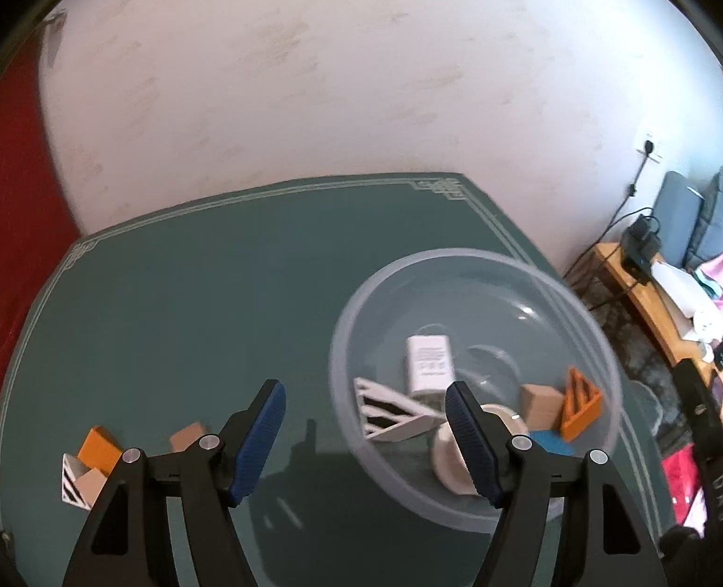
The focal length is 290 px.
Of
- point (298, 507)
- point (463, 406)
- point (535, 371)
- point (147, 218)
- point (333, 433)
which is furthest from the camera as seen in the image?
point (147, 218)

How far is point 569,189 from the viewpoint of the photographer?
49.8 cm

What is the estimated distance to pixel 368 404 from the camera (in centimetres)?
15.6

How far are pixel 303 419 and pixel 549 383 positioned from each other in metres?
0.193

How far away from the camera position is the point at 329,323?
0.767 feet

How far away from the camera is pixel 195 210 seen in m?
0.373

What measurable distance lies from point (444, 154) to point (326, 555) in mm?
536

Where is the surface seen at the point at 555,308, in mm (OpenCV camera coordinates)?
(176, 11, 219)

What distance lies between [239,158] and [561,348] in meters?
0.498

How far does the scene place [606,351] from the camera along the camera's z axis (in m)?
0.169

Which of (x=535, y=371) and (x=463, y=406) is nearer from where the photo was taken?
(x=463, y=406)

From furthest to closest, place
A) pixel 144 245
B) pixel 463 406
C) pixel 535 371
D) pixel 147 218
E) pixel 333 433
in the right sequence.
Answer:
pixel 147 218 > pixel 144 245 > pixel 535 371 > pixel 333 433 > pixel 463 406

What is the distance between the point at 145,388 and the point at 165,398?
2.6 centimetres

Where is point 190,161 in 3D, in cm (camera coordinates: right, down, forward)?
(-28.3, -22.4, 38.3)

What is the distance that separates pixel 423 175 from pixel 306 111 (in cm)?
21.3

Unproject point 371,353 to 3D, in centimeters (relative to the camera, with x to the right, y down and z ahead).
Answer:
(0.7, 4.2, 20.0)

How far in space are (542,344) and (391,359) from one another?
5.43 inches

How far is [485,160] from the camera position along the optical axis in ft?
1.486

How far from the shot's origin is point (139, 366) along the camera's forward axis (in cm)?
19.4

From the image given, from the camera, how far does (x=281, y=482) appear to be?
0.144 m

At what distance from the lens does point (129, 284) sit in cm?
26.5

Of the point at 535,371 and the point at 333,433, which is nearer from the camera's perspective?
the point at 333,433

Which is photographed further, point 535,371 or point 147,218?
point 147,218
